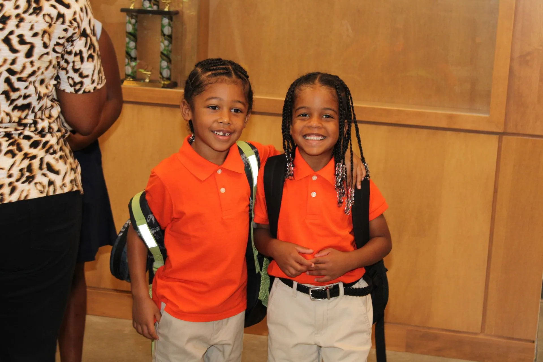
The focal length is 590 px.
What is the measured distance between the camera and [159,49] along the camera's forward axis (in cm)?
301

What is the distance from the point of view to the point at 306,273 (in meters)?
1.75

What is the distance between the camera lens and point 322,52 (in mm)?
2961

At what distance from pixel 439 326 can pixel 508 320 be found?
320mm

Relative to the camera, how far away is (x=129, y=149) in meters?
2.98

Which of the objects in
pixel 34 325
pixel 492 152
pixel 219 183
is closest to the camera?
pixel 34 325

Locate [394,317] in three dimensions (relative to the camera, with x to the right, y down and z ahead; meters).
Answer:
(0.61, 0.68, 2.92)

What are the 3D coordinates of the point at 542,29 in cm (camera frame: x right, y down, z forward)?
(118, -66, 256)

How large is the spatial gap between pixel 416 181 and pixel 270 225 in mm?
1212

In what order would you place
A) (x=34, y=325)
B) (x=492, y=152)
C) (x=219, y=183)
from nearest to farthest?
(x=34, y=325), (x=219, y=183), (x=492, y=152)

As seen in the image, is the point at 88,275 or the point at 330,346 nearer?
the point at 330,346

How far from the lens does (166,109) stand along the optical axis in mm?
2924

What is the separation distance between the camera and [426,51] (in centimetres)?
286

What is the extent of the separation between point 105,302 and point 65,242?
6.17 ft

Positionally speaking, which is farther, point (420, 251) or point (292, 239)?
point (420, 251)

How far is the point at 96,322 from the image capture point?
306 centimetres

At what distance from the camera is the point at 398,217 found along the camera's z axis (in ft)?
9.21

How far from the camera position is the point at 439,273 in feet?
9.27

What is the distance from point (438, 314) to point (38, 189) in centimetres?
217

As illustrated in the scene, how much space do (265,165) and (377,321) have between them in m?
0.63

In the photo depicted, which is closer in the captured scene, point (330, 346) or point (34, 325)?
point (34, 325)

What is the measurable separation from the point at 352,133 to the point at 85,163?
4.23 feet

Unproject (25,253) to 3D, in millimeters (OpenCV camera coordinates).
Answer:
(-533, 157, 1276)
